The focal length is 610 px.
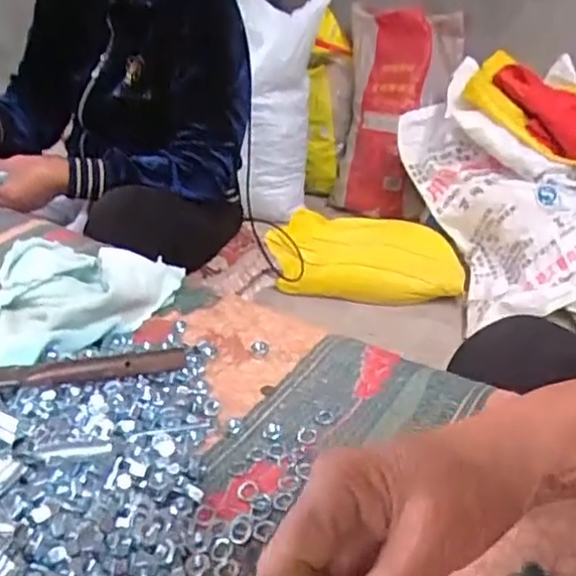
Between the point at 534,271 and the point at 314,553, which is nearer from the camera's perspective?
the point at 314,553

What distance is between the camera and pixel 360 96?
1889 millimetres

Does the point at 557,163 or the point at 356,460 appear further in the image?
the point at 557,163

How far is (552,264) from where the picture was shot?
1.433 m

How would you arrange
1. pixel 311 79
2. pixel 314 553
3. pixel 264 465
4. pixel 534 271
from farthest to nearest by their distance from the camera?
1. pixel 311 79
2. pixel 534 271
3. pixel 264 465
4. pixel 314 553

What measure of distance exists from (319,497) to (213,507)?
0.155 metres

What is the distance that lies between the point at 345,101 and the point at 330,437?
73.82 inches

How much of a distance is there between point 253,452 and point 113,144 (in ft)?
2.528

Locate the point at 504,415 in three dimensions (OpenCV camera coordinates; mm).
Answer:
(92, 54, 256)

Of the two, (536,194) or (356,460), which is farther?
(536,194)

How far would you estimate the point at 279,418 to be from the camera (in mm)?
419

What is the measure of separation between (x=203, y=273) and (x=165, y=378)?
24.52 inches

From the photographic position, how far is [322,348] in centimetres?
47.6

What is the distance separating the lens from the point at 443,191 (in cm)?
164.1

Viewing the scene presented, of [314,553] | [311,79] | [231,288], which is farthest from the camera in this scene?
[311,79]

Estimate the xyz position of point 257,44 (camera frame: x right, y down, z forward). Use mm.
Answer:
(-88, -701, 1767)

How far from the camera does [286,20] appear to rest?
1.707m

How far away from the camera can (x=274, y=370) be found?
0.469 metres

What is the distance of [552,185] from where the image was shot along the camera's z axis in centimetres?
154.7

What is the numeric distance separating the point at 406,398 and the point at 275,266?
80.6cm

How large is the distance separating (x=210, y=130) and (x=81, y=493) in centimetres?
70.1

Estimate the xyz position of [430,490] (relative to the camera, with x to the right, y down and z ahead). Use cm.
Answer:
(5.3, 7.5, 22.1)

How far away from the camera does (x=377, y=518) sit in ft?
0.741
